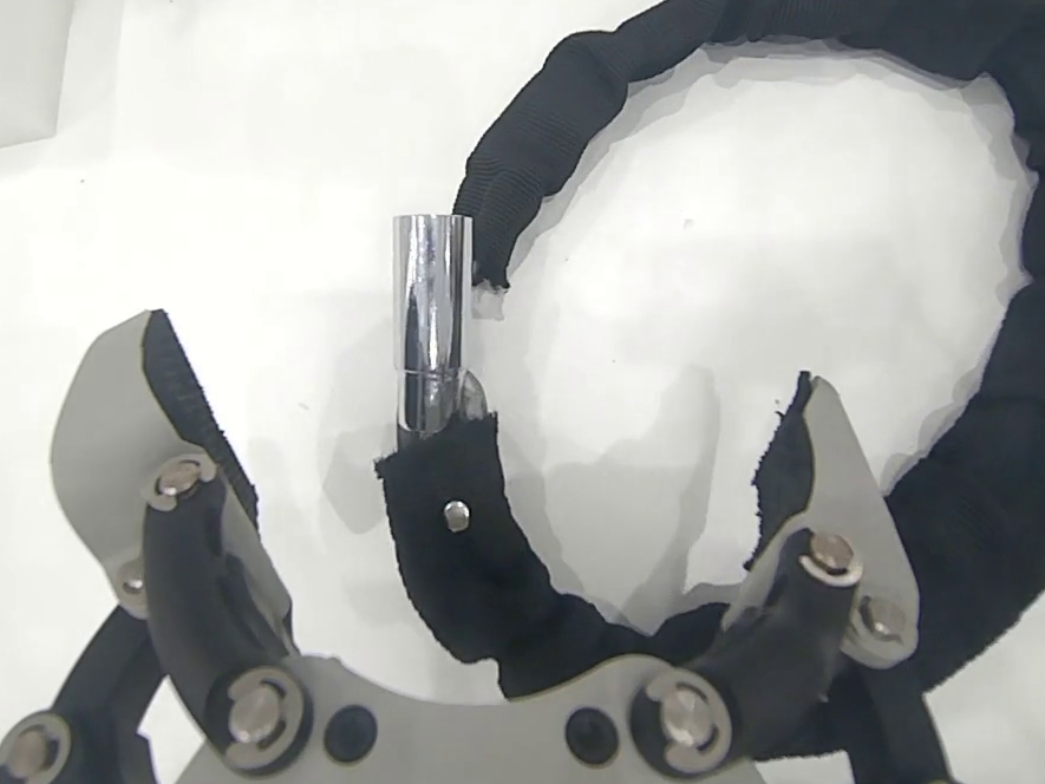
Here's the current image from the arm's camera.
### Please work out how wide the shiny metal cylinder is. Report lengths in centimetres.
Approximately 1.6 cm

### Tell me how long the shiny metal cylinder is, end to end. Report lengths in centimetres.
Approximately 5.0 cm

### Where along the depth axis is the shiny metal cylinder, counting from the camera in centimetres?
Approximately 13.0 cm

